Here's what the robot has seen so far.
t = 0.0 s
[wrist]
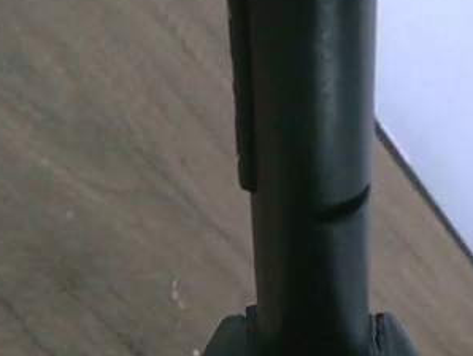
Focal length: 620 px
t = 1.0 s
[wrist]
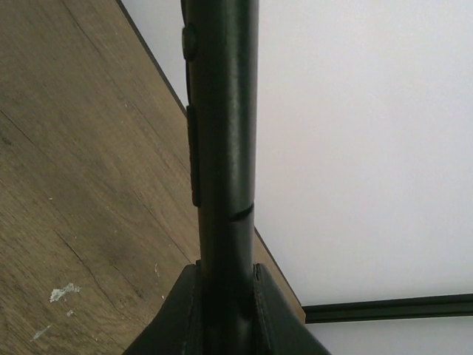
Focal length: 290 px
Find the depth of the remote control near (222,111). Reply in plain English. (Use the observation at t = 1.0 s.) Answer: 2.2 inches from the camera.
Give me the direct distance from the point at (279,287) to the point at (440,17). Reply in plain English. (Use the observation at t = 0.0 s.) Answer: Estimated: 15.8 inches.
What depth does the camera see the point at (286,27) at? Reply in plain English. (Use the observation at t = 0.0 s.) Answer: Estimated at 2.2 inches.
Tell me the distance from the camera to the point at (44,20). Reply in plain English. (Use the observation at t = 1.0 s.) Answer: Somewhere near 10.3 inches.
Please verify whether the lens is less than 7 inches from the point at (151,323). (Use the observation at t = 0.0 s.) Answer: no
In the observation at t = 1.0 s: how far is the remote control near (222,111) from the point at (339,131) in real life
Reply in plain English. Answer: It's about 16.4 inches.
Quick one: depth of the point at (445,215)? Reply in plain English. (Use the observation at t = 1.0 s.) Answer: Looks like 18.9 inches.
